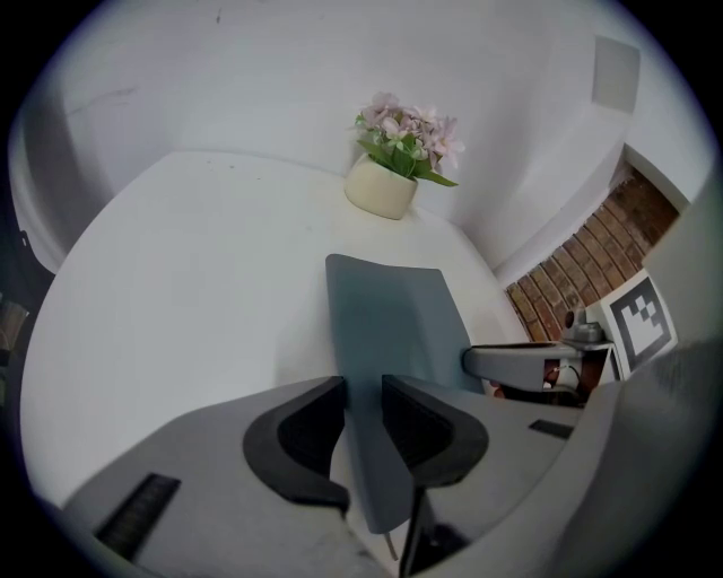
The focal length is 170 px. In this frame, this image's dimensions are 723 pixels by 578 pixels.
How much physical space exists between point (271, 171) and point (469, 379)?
417 mm

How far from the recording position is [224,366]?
0.09 metres

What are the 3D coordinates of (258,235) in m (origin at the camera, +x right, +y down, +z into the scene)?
(-0.109, -0.056, 0.157)

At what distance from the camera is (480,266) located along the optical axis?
398mm

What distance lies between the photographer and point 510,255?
461 mm

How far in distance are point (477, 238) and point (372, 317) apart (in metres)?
0.63

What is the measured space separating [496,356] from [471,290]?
205 millimetres

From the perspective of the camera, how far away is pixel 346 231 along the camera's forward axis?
0.728 feet

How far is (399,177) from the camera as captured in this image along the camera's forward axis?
24.1 cm

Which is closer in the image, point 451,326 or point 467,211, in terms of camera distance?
point 451,326

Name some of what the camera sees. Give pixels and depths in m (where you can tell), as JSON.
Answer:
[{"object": "thin grey-blue notebook", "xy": [390, 316], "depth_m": 0.158}, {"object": "cream flower pot", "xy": [384, 187], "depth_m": 0.251}, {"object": "white bench", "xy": [171, 295]}]

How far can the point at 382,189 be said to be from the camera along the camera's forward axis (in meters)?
0.25

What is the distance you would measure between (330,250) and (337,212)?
0.09m

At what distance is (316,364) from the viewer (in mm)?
116

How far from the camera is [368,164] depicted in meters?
0.23

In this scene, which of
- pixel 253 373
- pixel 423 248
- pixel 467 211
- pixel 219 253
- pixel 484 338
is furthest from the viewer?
pixel 467 211

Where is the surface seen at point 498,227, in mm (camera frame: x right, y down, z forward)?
(479, -220, 491)

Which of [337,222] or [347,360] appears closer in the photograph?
[347,360]
